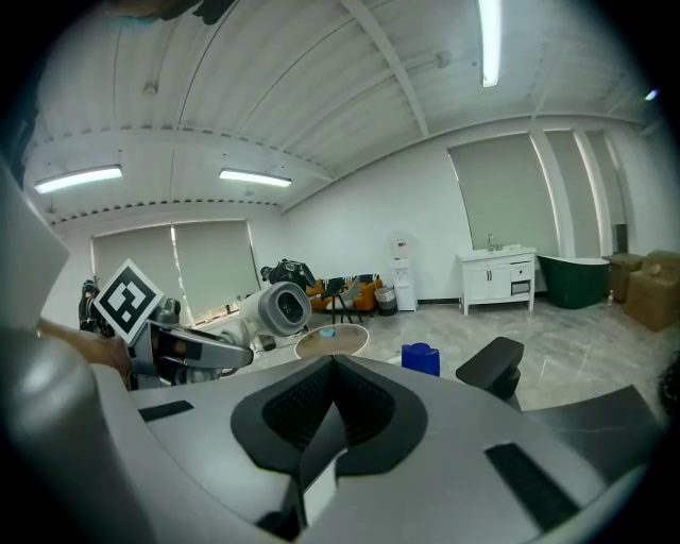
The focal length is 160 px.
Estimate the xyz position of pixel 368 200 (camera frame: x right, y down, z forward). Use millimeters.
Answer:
(577, -1373, 2689)

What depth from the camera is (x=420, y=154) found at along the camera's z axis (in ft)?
6.61

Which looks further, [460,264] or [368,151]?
[368,151]

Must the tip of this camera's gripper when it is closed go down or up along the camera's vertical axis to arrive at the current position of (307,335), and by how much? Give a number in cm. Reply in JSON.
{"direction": "down", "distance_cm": 46.9}

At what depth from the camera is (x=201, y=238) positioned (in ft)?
8.72

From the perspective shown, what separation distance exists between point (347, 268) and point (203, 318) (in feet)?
10.29

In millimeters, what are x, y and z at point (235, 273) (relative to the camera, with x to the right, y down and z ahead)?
(-2211, -70, 3198)

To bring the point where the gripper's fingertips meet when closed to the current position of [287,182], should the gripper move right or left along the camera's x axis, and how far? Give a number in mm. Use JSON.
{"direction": "left", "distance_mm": 778}

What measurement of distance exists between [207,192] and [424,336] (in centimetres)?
407.0

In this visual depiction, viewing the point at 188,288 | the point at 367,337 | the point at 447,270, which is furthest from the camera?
the point at 188,288

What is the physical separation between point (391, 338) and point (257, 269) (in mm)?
3197

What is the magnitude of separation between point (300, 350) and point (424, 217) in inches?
97.56

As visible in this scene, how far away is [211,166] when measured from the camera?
1.69m

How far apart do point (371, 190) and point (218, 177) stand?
2597mm

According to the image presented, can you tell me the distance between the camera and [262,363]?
1735mm

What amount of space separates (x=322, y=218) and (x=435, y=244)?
2.27m

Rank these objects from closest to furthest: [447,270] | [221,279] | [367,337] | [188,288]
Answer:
[367,337] → [447,270] → [188,288] → [221,279]

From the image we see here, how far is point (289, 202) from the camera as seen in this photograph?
3.65 metres

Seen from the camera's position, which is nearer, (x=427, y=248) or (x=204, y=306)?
(x=427, y=248)

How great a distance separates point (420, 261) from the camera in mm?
2418

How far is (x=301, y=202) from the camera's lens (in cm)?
360.0

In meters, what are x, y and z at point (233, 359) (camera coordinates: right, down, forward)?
(-0.120, 0.097, 0.157)

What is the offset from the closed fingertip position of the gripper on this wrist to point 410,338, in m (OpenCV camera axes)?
(0.862, 0.654, 1.572)

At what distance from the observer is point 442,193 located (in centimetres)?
199.8

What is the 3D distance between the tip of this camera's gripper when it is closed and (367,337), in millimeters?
1219

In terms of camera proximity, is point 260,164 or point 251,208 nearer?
point 260,164

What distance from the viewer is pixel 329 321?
2.79 m
